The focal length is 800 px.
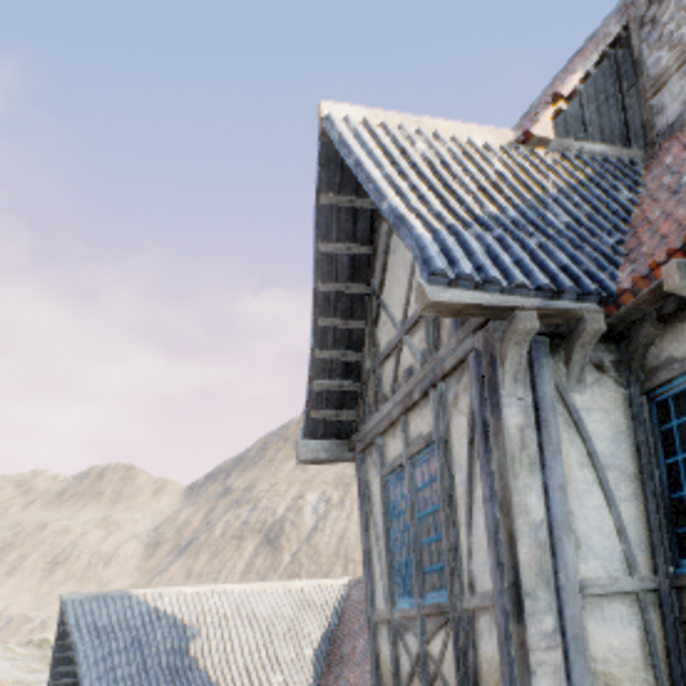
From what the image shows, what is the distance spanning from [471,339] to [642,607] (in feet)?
7.59

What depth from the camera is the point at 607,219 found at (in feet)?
23.3

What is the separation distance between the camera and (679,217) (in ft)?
17.6

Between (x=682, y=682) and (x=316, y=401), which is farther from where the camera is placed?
(x=316, y=401)

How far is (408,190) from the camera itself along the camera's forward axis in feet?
22.7

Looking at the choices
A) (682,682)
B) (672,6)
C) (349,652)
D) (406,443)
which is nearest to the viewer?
(682,682)

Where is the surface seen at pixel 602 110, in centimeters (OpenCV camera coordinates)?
(316, -276, 957)

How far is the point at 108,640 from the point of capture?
749 inches

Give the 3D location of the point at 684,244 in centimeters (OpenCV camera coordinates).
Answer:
(210, -60, 470)

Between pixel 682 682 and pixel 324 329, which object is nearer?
pixel 682 682

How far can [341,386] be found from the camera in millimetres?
9257

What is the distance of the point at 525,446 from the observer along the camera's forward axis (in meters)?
5.42

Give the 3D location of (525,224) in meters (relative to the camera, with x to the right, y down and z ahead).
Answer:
(1.50, -0.93, 6.41)

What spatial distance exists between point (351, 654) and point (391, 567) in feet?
42.1

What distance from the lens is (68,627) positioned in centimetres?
1907

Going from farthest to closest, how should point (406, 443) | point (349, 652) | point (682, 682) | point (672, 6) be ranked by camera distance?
point (349, 652) > point (672, 6) > point (406, 443) > point (682, 682)

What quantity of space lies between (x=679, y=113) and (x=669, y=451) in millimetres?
4878

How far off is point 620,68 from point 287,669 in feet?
52.6

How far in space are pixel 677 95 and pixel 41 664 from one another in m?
40.6

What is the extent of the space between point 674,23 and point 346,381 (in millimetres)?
5428

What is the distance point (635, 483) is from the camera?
5.49 meters

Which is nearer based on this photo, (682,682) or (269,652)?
(682,682)

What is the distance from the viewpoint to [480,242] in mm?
5849
